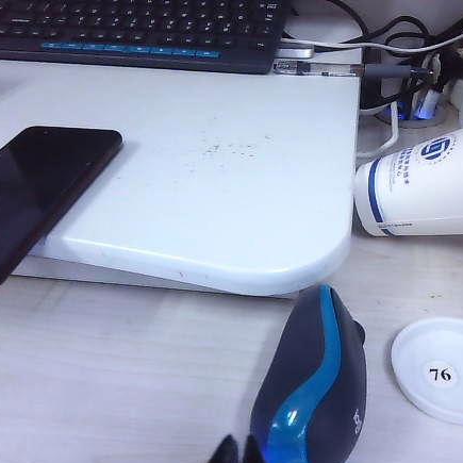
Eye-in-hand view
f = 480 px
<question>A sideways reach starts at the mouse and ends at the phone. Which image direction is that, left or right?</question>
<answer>left</answer>
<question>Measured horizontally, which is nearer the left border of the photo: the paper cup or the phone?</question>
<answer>the phone</answer>
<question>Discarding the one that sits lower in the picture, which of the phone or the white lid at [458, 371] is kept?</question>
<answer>the phone</answer>
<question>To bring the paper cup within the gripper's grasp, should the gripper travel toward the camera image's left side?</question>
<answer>no</answer>
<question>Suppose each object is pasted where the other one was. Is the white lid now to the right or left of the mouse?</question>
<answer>left</answer>
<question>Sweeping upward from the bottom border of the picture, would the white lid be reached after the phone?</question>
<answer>no</answer>
